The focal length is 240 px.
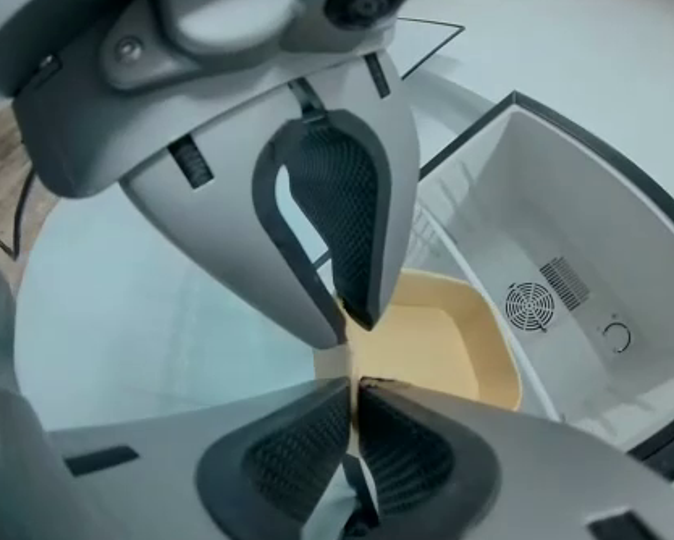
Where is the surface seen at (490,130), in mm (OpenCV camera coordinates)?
(203, -186, 260)

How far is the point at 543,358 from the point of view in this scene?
0.29 metres

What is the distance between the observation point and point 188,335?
26.1 cm

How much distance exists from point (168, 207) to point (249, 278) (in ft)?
0.13

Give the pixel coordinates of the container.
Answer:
(446,345)

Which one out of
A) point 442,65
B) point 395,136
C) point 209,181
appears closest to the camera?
point 209,181

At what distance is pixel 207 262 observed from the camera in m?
0.08

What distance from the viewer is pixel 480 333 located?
0.686ft

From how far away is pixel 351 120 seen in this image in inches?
3.52

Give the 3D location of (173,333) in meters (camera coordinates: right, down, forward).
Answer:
(-0.188, 0.074, 0.251)

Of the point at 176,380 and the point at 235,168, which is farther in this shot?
the point at 176,380

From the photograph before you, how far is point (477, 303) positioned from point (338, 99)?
215mm

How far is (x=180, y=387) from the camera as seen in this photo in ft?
0.74

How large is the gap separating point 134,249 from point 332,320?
11.94 inches

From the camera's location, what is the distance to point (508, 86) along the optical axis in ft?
2.23

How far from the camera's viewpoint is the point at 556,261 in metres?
0.32

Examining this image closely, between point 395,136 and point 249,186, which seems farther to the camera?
point 395,136

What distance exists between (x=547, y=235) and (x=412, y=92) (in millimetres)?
1363
